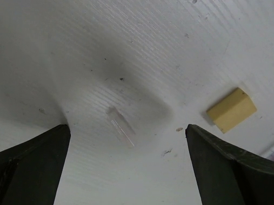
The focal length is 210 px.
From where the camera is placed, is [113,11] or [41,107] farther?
[41,107]

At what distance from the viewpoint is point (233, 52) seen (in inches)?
5.70

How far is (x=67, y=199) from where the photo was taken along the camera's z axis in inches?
7.83

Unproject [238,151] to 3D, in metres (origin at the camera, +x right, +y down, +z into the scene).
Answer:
(0.045, 0.022, 0.092)

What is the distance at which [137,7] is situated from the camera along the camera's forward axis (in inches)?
4.52

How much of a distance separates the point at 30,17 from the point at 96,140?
9.5cm

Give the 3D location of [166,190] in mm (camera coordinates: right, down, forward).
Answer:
(31, 95, 226)

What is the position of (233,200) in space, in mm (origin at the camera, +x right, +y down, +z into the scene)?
(36, 37, 79)

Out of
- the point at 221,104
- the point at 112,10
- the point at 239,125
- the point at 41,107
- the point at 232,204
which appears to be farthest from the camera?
the point at 239,125

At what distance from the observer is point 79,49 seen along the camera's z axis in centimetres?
12.1

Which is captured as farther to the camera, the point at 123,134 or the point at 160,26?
the point at 123,134

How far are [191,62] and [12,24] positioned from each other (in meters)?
0.107

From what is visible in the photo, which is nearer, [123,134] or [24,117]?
[24,117]

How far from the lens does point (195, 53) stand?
139mm

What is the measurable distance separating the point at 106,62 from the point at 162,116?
6.2 centimetres

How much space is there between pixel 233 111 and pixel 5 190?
0.494 ft

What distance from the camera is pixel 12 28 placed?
0.107 meters

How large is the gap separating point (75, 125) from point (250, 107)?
0.434 feet

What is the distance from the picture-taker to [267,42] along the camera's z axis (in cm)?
14.6

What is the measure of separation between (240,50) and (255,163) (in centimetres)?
9.3

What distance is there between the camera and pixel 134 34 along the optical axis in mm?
123

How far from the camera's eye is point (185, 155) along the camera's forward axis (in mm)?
198

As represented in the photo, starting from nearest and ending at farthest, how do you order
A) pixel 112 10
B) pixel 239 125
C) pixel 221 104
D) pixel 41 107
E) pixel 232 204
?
pixel 232 204 < pixel 112 10 < pixel 41 107 < pixel 221 104 < pixel 239 125
